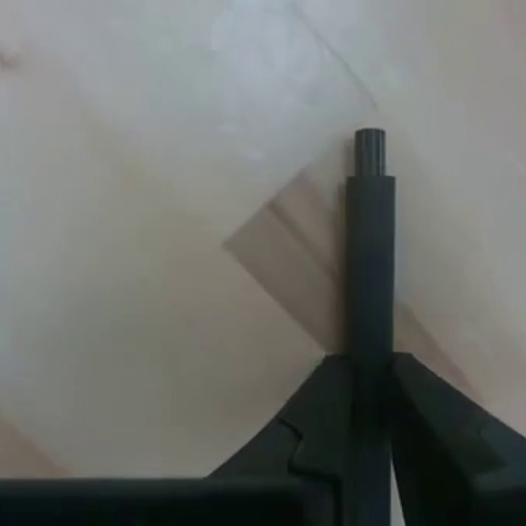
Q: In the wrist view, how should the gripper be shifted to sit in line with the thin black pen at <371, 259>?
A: right 0.0 cm; up 2.6 cm
